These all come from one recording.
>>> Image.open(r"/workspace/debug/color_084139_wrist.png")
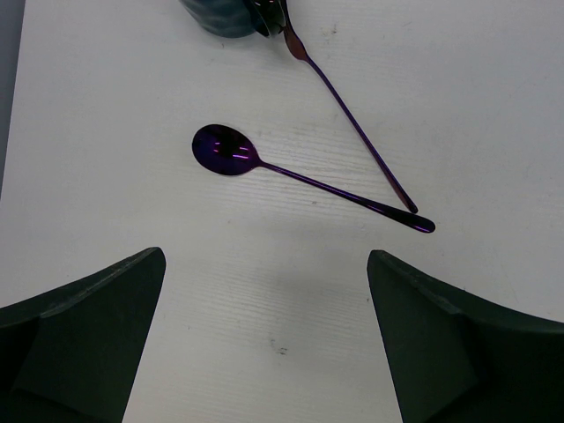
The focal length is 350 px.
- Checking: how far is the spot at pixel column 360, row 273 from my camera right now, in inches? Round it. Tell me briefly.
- 11 inches from the camera.
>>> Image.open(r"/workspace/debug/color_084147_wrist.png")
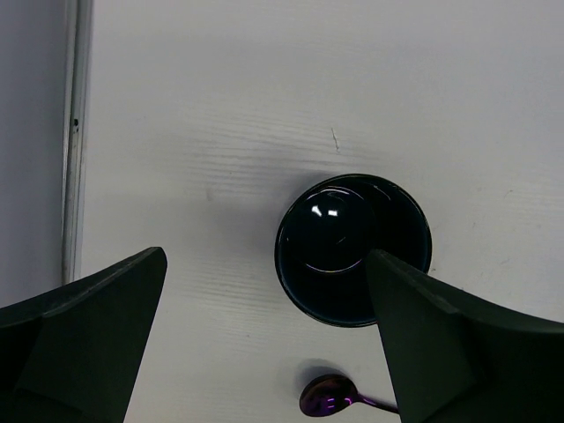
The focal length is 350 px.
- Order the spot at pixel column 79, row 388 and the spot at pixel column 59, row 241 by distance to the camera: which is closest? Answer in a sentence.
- The closer one is the spot at pixel column 79, row 388.
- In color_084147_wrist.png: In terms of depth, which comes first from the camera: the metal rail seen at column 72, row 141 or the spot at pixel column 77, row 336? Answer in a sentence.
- The spot at pixel column 77, row 336 is closest.
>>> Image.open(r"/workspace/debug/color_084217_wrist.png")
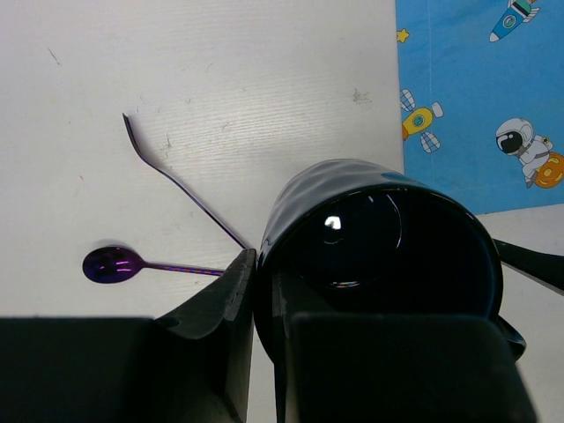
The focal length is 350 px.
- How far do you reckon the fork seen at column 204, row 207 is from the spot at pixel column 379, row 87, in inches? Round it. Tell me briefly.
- Estimated: 8 inches.
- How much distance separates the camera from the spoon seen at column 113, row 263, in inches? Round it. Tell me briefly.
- Estimated at 13 inches.
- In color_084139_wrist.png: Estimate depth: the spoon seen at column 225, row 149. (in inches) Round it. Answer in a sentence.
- That's 11 inches.
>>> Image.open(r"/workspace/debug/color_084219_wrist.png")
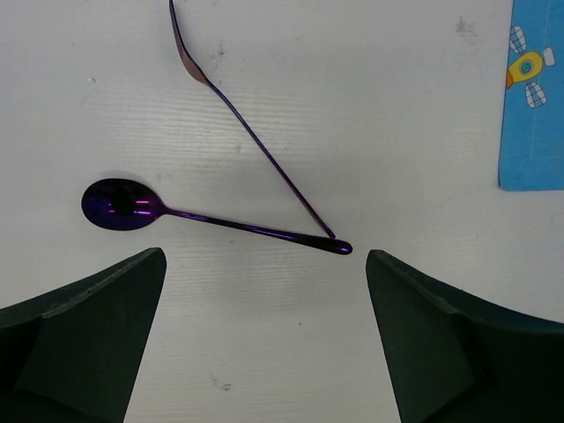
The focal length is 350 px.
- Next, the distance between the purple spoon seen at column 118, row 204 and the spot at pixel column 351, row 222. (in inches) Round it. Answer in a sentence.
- It comes to 7 inches.
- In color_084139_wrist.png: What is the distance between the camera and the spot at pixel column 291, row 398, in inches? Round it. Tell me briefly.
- Approximately 12 inches.
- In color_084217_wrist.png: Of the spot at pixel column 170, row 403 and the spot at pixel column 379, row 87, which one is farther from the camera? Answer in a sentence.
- The spot at pixel column 379, row 87 lies farther out.
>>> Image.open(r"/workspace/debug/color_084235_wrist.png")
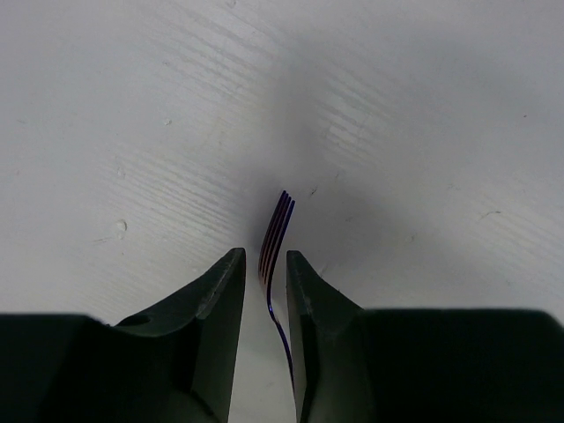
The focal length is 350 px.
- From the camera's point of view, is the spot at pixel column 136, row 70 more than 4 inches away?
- Yes
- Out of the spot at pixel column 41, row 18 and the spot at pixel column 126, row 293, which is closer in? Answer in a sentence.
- It's the spot at pixel column 41, row 18.
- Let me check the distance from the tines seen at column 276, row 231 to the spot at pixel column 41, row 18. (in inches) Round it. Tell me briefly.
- ~5 inches
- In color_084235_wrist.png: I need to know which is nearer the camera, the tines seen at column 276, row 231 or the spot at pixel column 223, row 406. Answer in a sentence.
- The spot at pixel column 223, row 406 is in front.
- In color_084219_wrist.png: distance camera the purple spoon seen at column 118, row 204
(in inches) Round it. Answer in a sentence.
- The camera is 10 inches from the purple spoon seen at column 118, row 204.
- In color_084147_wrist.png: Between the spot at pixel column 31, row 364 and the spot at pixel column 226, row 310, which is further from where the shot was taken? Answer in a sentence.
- That's the spot at pixel column 226, row 310.
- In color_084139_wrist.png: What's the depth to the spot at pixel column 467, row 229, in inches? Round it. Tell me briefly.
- About 11 inches from the camera.
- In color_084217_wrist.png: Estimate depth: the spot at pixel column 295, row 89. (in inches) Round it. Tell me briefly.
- Around 13 inches.
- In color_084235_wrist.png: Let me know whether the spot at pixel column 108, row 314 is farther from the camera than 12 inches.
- No
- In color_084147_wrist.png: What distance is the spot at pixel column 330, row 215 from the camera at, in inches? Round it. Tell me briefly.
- Roughly 10 inches from the viewpoint.
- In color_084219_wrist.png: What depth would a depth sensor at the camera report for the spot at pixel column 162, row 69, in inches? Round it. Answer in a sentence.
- It's roughly 10 inches from the lens.
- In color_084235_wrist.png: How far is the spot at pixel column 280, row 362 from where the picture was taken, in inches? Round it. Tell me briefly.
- About 7 inches.
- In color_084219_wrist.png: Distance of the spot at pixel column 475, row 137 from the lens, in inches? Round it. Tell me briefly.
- Depth: 11 inches.
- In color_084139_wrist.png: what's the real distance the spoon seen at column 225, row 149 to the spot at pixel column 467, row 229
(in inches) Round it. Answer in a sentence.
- That's roughly 8 inches.
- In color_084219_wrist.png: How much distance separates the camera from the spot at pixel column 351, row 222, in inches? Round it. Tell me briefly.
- Close to 11 inches.
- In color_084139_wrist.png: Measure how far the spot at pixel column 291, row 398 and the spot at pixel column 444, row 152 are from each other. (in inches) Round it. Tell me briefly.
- Close to 10 inches.
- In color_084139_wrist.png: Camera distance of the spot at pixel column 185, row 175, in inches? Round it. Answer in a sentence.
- The spot at pixel column 185, row 175 sits about 12 inches away.
